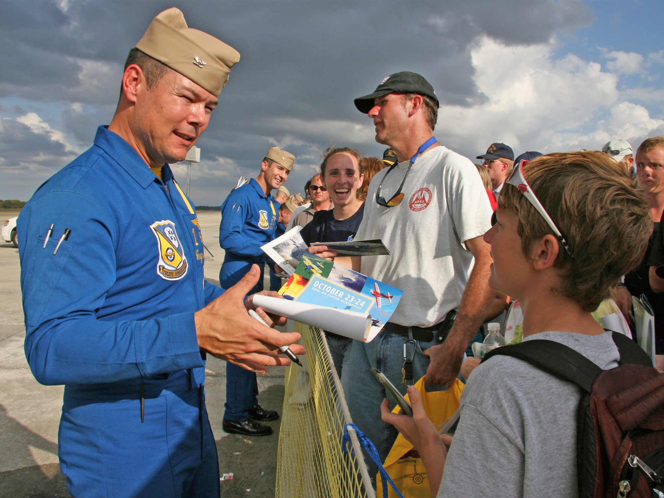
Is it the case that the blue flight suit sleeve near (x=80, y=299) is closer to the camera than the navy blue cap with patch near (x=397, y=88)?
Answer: Yes
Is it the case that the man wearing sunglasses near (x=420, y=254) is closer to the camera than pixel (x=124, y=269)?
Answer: No
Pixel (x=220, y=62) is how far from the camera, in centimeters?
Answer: 125 cm or so.
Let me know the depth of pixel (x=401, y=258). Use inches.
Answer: Maybe 65 in.
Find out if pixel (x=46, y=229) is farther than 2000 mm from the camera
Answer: No
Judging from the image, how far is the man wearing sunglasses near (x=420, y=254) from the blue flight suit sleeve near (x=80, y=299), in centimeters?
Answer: It comes to 102 cm.
